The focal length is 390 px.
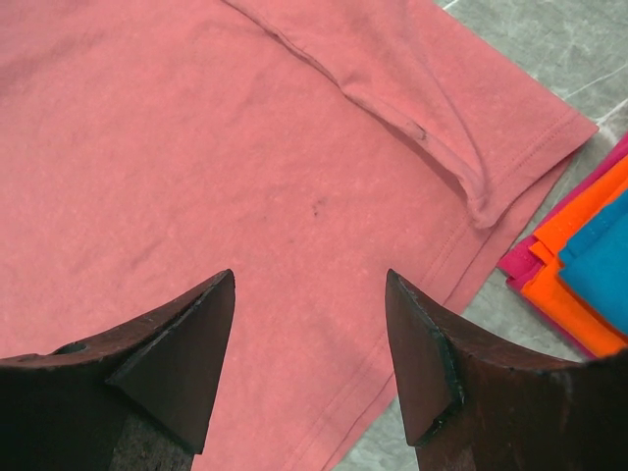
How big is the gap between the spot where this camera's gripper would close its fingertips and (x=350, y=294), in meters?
0.113

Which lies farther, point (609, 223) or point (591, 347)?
point (591, 347)

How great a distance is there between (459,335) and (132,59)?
0.936 ft

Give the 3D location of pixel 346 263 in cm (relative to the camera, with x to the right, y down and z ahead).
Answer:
(1.7, 2.0, 25.7)

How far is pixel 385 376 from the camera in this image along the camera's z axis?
10.04 inches

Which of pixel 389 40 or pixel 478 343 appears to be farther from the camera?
pixel 389 40

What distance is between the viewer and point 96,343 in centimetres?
8.0

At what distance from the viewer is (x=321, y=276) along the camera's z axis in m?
0.259

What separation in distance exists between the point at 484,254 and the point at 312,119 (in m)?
0.144

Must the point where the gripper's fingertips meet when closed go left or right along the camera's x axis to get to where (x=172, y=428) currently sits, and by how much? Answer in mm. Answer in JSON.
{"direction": "left", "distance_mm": 30}

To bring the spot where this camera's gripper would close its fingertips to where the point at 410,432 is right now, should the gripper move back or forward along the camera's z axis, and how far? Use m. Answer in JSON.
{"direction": "back", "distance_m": 0.045}

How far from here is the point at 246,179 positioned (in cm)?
26.3

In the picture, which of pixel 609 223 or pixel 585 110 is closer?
pixel 609 223

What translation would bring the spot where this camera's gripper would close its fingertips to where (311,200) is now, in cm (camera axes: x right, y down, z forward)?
(-0.2, -4.0, 11.0)

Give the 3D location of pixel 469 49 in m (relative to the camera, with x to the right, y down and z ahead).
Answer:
(0.094, -0.117, 0.244)

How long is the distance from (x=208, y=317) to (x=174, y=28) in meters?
0.234

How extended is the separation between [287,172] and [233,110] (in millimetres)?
57

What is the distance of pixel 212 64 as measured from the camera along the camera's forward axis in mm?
263

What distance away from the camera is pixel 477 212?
0.223 meters

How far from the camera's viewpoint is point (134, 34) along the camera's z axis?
26.8 cm

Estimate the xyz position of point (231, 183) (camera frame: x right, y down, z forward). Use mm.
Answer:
(-62, -34, 264)

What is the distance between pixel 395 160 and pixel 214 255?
138 mm

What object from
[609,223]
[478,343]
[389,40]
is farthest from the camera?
[389,40]

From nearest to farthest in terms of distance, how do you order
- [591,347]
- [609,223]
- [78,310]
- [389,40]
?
[609,223] < [591,347] < [389,40] < [78,310]

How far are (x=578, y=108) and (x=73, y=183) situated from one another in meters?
0.347

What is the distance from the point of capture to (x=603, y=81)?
24.3 centimetres

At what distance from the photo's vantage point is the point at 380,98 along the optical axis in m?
0.251
